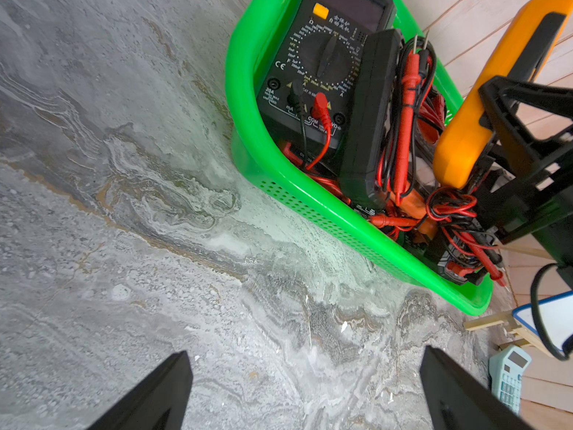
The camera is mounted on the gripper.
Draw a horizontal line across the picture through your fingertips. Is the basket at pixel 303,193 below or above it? The basket at pixel 303,193 appears above the fingertips in the picture.
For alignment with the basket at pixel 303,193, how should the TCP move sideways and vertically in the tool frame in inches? Move 0.1 inches left and 1.3 inches up to align with the basket at pixel 303,193.
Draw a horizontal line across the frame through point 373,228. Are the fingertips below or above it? The fingertips appear below point 373,228 in the frame.
